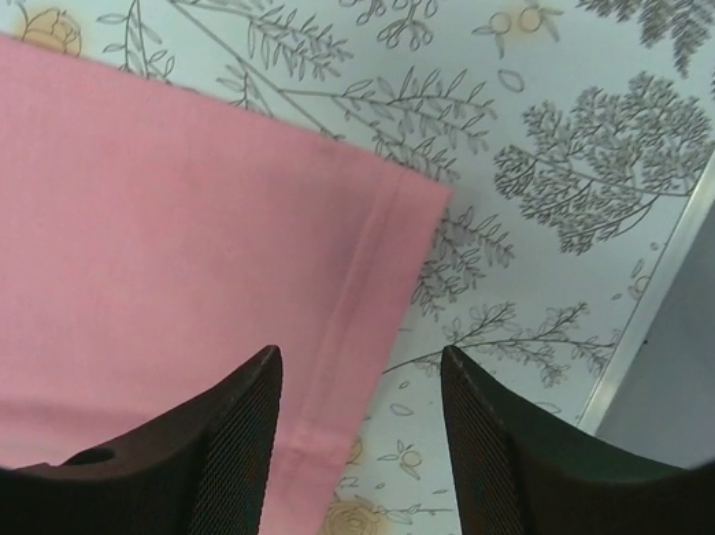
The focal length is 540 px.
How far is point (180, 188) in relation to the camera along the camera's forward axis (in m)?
0.182

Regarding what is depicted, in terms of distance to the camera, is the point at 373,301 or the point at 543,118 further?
the point at 373,301

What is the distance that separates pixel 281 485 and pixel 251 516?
0.118 metres

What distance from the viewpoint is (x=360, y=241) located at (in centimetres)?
18.6

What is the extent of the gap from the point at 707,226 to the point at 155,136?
0.613 ft

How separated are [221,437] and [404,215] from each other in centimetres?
11.2

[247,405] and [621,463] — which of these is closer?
[621,463]

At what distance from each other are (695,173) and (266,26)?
145 mm

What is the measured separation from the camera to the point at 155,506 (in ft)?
0.196

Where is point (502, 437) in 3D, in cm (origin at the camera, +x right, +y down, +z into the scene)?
(2.3, 2.7, 8.4)

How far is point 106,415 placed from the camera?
20.7 cm

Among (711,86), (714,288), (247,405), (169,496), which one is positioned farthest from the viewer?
(714,288)

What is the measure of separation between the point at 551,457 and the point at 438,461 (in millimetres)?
149

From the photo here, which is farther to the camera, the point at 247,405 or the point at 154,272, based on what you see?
the point at 154,272

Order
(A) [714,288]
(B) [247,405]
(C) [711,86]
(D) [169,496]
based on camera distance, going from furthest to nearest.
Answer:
(A) [714,288], (C) [711,86], (B) [247,405], (D) [169,496]

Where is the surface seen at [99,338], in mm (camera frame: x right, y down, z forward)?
(-96, 26, 199)

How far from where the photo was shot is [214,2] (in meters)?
0.164

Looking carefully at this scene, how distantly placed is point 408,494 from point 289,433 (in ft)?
0.187

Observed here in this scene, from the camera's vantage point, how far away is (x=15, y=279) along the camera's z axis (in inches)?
7.64

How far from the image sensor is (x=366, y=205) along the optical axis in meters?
0.182

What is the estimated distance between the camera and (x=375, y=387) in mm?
203

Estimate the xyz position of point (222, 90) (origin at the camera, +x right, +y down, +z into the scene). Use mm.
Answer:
(-42, -56, 172)

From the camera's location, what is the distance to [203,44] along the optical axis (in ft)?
0.550
